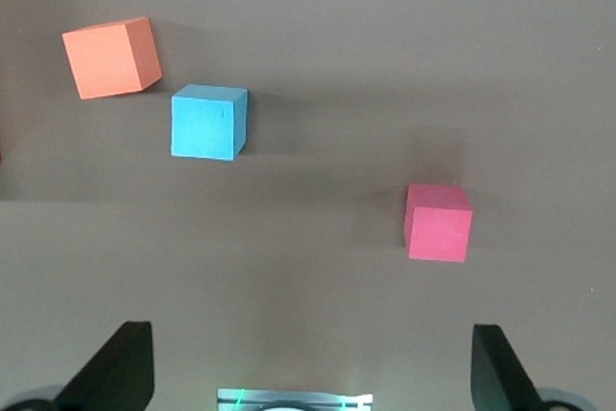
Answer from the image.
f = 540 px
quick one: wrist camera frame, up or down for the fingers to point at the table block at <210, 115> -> Up
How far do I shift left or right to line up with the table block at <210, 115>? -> Left by 11.9 centimeters
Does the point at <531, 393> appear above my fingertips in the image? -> No
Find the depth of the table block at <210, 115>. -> ~50.2 centimeters
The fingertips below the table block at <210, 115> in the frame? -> Yes
